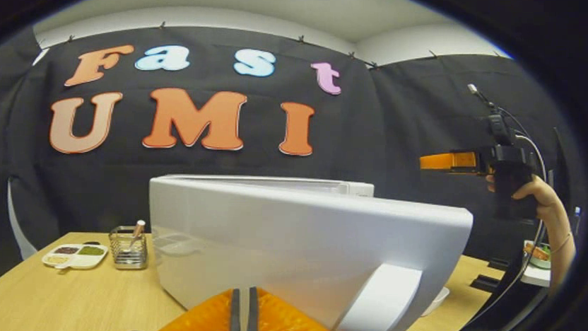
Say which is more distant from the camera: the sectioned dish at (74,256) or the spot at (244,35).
The spot at (244,35).
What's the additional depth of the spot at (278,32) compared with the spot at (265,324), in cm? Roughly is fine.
116 centimetres.
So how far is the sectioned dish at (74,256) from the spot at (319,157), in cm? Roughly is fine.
105 centimetres.
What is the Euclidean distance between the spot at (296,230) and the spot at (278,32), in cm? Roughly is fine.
151 centimetres.
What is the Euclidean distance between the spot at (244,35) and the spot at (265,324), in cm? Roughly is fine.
128 centimetres.
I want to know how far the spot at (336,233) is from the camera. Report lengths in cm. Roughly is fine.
13 centimetres.
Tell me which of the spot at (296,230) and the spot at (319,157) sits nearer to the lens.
The spot at (296,230).
